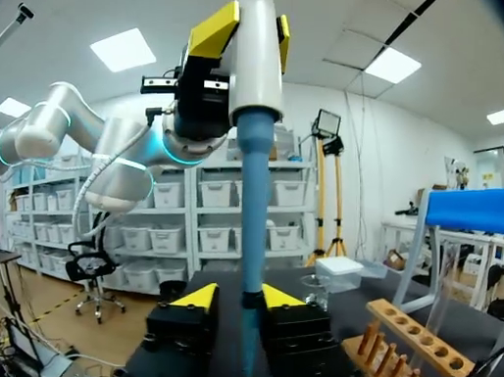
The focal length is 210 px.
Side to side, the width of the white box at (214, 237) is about twenty-five centimetres.
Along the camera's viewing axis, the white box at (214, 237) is one hundred eighty-five centimetres out.
